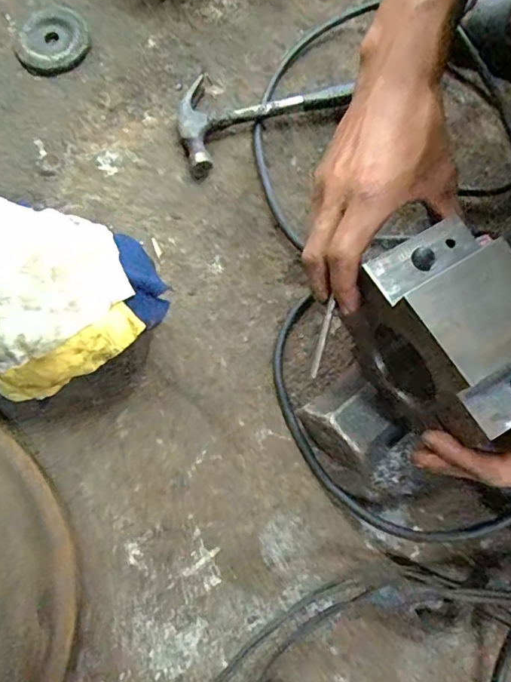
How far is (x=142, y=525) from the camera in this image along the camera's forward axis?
42.3 cm

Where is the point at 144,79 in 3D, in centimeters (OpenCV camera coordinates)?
(-12.3, -28.5, 56.8)

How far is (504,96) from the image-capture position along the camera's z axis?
1.872 ft

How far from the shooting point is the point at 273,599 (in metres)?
0.415

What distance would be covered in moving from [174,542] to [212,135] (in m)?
0.395

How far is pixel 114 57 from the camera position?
0.562 metres

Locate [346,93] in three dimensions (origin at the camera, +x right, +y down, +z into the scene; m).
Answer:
(0.092, -0.255, 0.555)

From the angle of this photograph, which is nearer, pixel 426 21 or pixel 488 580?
pixel 426 21

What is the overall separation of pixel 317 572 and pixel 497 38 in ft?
1.819

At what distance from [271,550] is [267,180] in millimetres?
348

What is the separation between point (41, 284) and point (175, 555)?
246 mm

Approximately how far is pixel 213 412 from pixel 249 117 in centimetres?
30.6

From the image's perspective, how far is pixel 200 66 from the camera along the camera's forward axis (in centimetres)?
56.9

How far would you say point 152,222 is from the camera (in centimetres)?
50.8

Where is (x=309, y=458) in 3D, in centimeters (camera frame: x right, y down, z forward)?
(4.7, 10.5, 45.6)

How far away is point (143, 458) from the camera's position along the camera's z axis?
0.441 metres

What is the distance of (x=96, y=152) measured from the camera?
21.02 inches

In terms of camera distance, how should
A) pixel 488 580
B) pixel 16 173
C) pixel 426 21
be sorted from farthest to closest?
pixel 16 173
pixel 488 580
pixel 426 21

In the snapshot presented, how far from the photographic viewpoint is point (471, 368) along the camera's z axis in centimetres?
29.3

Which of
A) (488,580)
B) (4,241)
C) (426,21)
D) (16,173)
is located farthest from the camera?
(16,173)

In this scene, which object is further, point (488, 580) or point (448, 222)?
point (488, 580)

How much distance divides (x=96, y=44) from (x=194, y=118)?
0.504 ft

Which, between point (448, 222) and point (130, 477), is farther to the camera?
point (130, 477)
